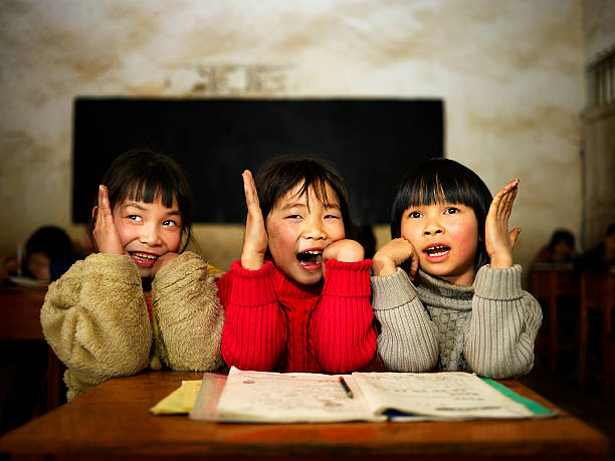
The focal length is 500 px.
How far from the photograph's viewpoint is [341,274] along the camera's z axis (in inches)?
41.8

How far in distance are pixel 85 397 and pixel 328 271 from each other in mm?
522

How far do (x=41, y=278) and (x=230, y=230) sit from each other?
2.39 m

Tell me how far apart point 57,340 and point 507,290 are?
0.92 meters

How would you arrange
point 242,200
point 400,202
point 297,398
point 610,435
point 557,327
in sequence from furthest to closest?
point 242,200 > point 557,327 > point 610,435 > point 400,202 > point 297,398

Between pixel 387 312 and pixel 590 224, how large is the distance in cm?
511

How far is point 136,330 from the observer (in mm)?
1033

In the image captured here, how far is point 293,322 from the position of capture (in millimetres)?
1215

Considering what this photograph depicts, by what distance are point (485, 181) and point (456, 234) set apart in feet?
14.6

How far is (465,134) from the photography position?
211 inches

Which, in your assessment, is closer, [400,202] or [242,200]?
[400,202]

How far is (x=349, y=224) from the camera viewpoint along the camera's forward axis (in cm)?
134

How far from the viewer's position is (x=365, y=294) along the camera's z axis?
1.07m

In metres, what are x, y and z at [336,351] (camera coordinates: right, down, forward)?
(0.06, 0.25, 1.05)

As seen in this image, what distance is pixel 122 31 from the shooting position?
536 centimetres

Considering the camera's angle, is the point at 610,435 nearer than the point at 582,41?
Yes

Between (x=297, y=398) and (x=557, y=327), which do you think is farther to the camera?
(x=557, y=327)

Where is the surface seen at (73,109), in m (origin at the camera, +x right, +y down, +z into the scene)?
(-2.47, -1.27, 5.33)

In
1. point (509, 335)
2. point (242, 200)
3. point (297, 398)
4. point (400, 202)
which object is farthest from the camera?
point (242, 200)

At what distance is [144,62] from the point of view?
5.34 metres

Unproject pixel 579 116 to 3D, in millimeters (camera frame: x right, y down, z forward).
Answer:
(2921, -1231, 5418)

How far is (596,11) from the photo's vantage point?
5.17 m

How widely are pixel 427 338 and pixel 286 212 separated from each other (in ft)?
1.45
